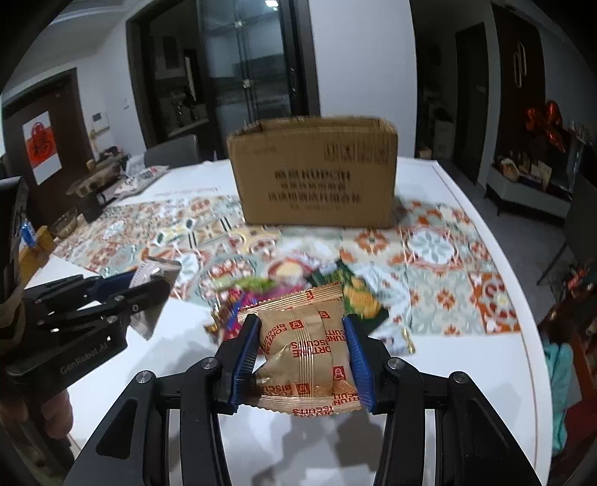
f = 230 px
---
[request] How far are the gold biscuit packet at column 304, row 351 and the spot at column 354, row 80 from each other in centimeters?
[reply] approximately 145.2 cm
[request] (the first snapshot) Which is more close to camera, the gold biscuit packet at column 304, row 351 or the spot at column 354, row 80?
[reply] the gold biscuit packet at column 304, row 351
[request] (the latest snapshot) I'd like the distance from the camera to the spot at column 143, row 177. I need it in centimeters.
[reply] approximately 67.3 cm
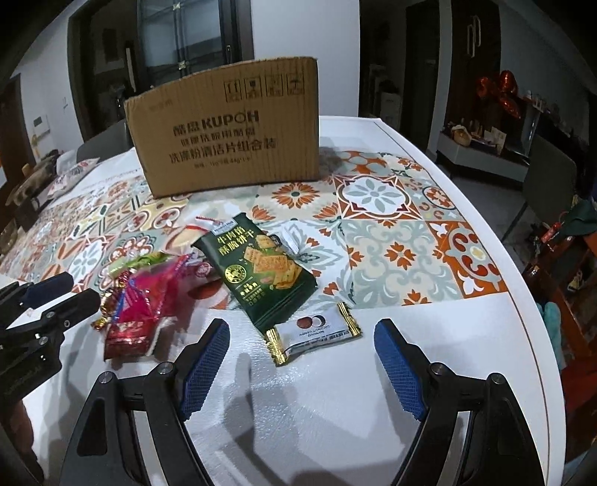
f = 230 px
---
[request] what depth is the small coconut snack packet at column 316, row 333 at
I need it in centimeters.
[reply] approximately 13.2 cm
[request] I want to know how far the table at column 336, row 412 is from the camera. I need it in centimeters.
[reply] approximately 10.7 cm
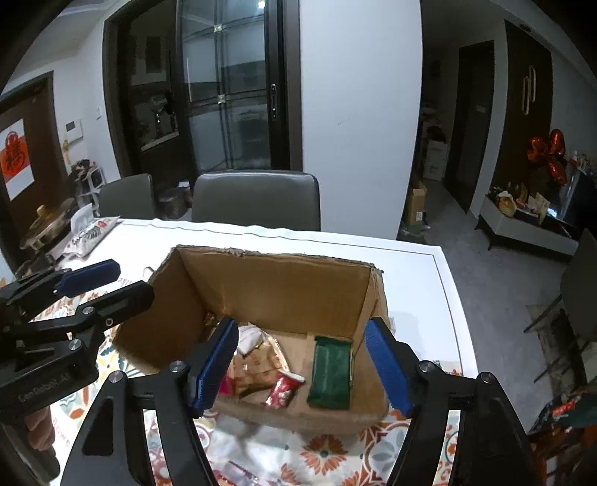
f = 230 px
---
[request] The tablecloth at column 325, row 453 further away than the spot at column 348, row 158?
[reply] nope
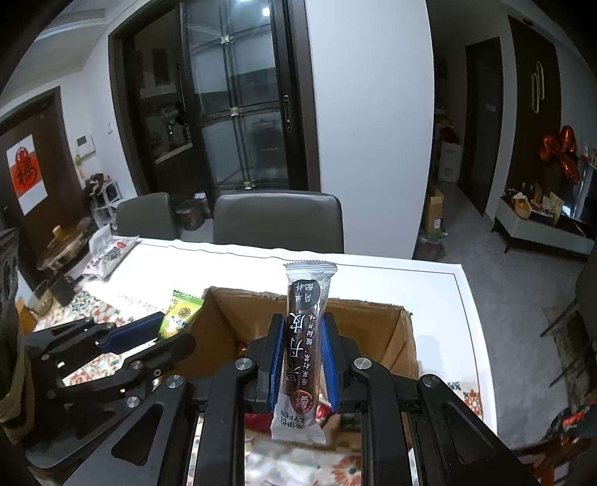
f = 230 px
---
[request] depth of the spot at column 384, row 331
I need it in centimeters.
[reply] approximately 24.8 cm
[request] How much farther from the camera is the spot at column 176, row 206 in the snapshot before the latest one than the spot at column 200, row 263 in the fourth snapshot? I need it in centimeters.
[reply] 146.5 cm
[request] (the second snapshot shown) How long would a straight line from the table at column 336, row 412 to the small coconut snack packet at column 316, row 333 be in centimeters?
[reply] approximately 4.9 cm
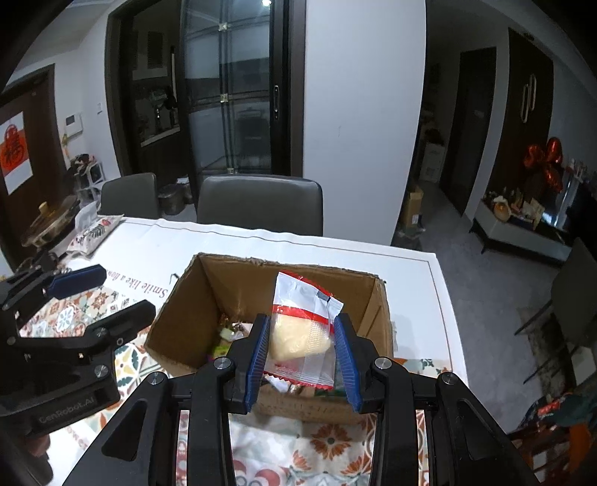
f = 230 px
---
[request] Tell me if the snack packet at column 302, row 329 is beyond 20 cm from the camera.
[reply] nope
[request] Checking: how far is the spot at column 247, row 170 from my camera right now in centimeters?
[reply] approximately 141.5 cm
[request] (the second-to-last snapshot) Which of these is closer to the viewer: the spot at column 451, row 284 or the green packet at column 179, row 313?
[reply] the green packet at column 179, row 313
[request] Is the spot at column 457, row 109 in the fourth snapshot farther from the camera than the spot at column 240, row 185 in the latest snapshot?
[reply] yep
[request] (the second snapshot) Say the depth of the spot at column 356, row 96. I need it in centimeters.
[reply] approximately 109.0 cm
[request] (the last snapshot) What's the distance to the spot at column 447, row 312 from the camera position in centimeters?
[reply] approximately 38.7 cm
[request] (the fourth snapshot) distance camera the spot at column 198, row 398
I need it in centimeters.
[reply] approximately 6.3 cm
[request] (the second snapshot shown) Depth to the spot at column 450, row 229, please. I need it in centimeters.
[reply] approximately 20.7 cm
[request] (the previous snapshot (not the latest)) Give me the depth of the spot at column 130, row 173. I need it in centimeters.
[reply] approximately 144.8 cm
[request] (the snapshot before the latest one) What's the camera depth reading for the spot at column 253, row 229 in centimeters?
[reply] approximately 61.4 cm
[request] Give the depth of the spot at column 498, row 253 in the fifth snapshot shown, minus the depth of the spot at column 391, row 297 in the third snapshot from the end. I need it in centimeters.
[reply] 132.4 cm
